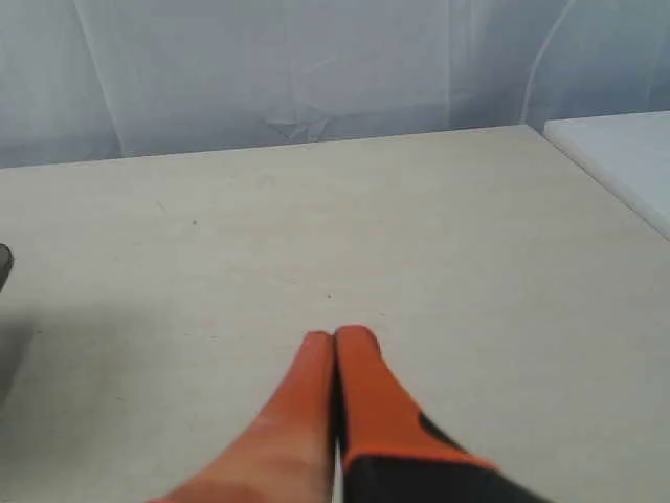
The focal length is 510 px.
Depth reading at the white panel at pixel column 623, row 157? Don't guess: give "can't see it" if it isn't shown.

~60.8cm

